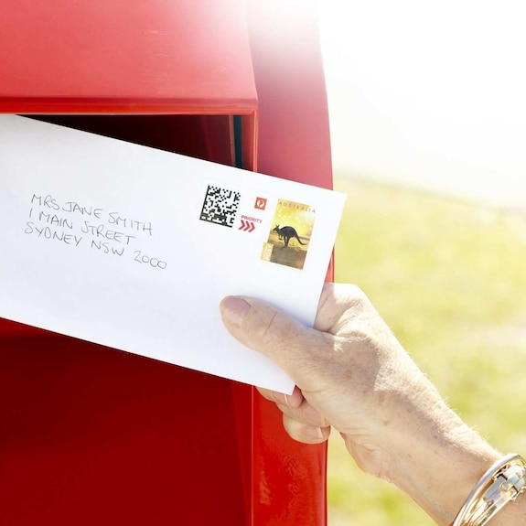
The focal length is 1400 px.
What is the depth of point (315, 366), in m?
0.81
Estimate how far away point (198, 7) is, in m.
0.78
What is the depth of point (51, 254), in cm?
78.1
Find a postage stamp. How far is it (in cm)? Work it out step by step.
Location: (289, 234)
Endpoints: (281, 263), (298, 203)
Apparent size = sqrt((298 - 281)^2 + (263 - 203)^2) = 62 px
Actual size ≈ 3.5 cm
Distance from the camera = focal length * actual size / apparent size = 1400 * 3.5 / 62 = 79.0 cm
